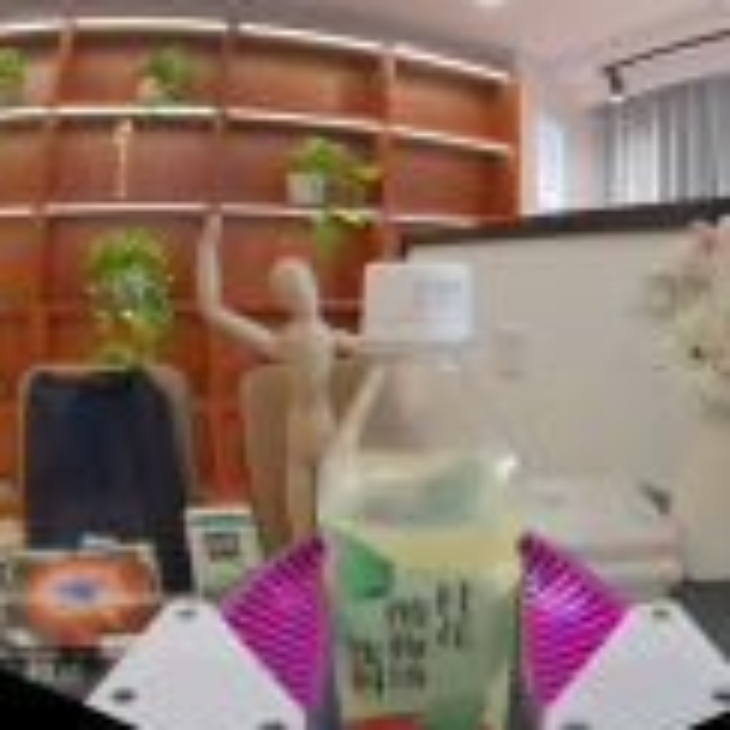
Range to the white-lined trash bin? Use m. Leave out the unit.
not visible
Can you see whether the spot at (715,553) or the spot at (218,110) is farther from the camera?
spot at (218,110)
what is distance of the spot at (697,362) to the camera
Use m. Leave out the unit.
0.401
